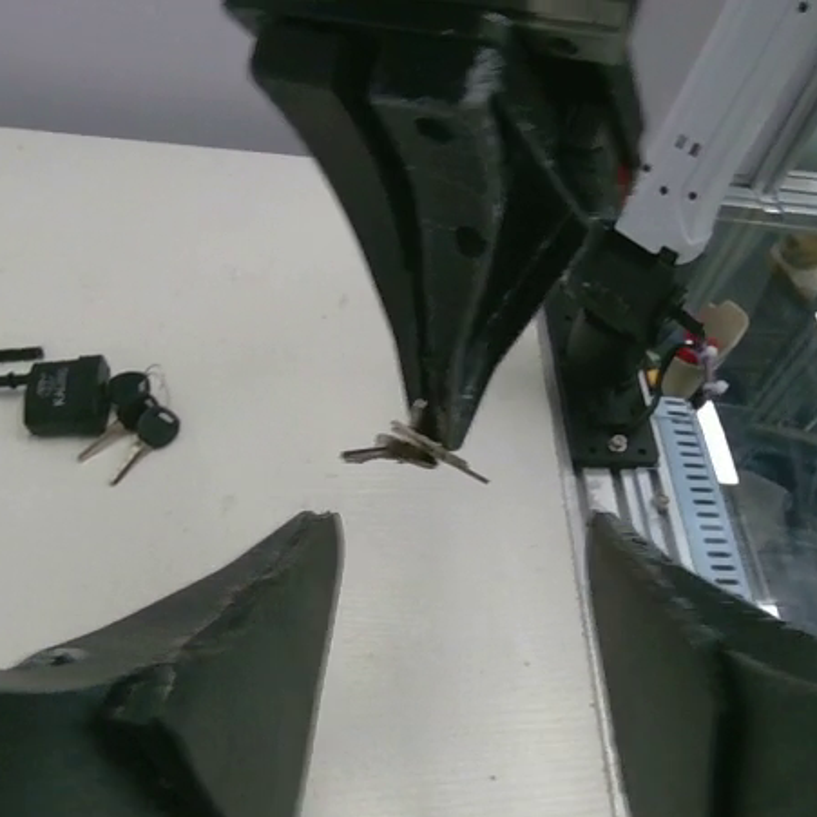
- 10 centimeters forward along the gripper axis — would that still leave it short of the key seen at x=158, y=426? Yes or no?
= yes
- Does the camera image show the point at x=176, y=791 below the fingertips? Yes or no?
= yes
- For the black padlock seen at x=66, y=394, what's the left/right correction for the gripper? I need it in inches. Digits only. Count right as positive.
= -10.6
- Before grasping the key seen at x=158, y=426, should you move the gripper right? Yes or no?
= no
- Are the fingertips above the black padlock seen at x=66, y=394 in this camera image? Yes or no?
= no
